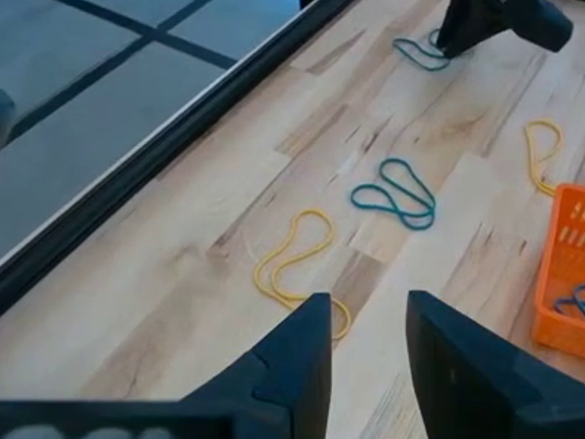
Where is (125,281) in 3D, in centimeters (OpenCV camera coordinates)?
(-12.9, 4.8, 38.1)

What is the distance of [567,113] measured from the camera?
45.8 cm

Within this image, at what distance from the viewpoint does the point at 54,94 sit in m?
2.04

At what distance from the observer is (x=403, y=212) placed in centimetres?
39.6

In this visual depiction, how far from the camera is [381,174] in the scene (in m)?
0.43

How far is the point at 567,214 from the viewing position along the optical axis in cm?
34.0

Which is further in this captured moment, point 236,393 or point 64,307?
point 64,307

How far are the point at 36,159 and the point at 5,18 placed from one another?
1115 millimetres

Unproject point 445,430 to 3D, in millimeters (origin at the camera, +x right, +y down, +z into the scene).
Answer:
(26, 36, 80)

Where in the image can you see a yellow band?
(298, 249)

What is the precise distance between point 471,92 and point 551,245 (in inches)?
9.51

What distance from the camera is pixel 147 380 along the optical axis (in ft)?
1.08

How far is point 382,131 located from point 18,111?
1.95 m

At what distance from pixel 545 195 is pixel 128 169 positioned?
0.36m

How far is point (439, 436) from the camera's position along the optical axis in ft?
0.27

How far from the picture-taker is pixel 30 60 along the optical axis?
86.93 inches

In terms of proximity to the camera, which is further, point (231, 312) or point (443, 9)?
point (443, 9)

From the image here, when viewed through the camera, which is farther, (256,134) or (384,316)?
(256,134)
